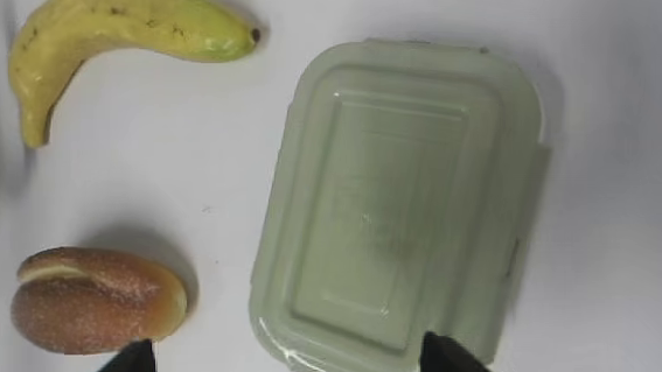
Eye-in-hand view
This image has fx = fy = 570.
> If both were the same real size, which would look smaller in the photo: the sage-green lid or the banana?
the banana
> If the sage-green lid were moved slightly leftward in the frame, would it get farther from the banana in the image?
no
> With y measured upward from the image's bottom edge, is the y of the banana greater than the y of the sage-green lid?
yes
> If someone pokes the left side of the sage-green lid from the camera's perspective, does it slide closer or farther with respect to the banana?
farther
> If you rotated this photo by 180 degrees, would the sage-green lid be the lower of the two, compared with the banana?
no
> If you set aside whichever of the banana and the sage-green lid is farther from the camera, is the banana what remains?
no
